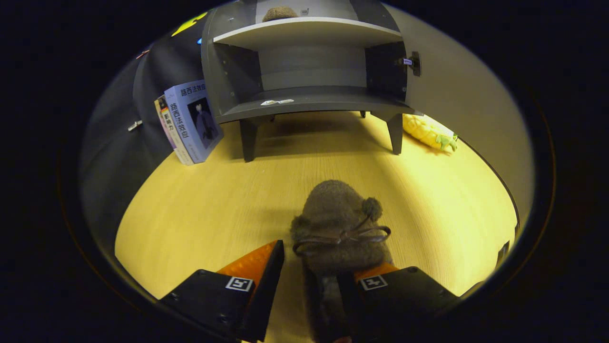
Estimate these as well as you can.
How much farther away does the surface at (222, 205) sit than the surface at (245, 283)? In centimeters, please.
17.1 centimeters.

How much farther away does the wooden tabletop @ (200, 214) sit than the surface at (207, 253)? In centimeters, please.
5.6 centimeters.

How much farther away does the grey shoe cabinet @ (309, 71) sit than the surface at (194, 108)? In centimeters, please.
10.9 centimeters.

